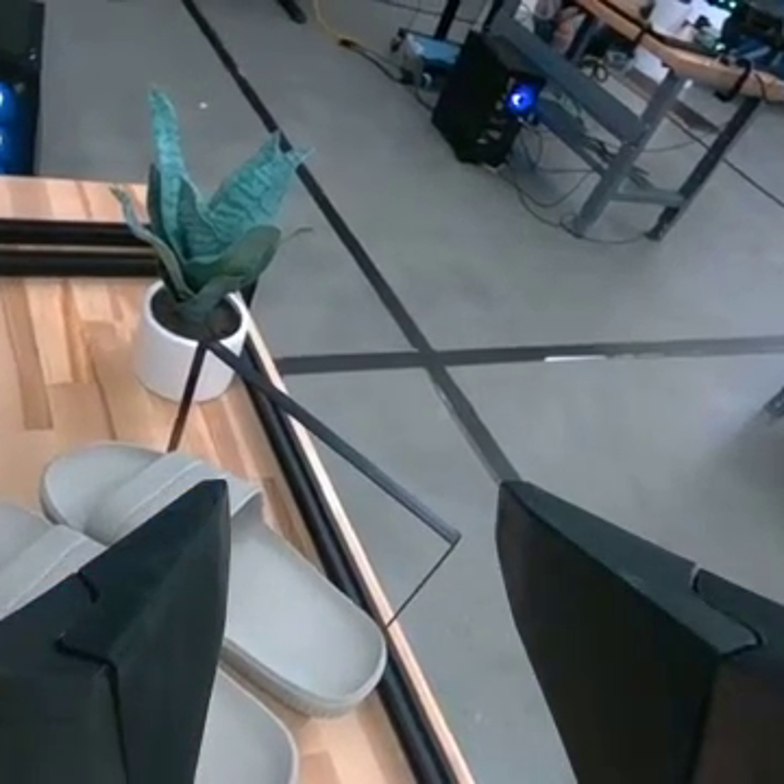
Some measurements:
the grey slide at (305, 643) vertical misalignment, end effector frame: Down 0.252 m.
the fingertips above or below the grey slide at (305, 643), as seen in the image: Above.
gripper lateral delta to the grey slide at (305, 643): Left 0.016 m.
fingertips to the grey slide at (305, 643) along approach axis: 0.266 m.
